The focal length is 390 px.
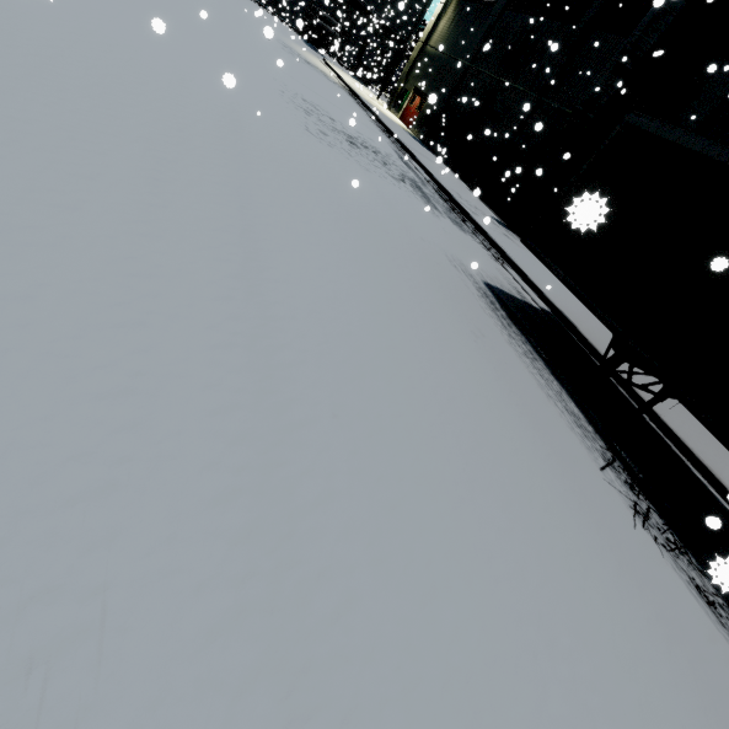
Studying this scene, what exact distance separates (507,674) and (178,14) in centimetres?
1807

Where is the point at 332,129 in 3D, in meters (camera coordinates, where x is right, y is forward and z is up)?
(-1.03, 12.84, 7.68)

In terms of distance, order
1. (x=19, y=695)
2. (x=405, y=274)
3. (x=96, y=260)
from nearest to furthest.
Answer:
(x=19, y=695) → (x=96, y=260) → (x=405, y=274)

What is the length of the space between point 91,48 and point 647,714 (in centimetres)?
1041

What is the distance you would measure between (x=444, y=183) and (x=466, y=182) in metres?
6.43

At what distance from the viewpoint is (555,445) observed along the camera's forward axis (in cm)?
508

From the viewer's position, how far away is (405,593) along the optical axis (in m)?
2.46

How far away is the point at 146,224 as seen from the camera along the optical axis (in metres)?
3.71

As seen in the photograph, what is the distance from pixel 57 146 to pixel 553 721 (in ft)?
20.0

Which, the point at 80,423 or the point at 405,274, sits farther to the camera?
the point at 405,274

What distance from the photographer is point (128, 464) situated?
84.1 inches

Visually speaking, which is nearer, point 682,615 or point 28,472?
point 28,472

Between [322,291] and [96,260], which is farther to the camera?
[322,291]

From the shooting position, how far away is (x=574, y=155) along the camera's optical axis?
610 inches

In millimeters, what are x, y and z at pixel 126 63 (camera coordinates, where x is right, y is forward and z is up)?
(-4015, 6661, 5083)

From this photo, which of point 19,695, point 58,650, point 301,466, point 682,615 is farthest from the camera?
point 682,615

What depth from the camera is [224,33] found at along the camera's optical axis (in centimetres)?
1496

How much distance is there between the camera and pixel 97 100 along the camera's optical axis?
5052 millimetres

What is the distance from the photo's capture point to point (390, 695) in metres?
2.00

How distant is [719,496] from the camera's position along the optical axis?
7047 mm

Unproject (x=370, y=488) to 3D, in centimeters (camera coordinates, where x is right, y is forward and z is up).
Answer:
(5, 291, -92)

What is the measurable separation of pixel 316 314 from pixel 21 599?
3.13 meters

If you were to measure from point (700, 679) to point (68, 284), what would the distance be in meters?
5.92
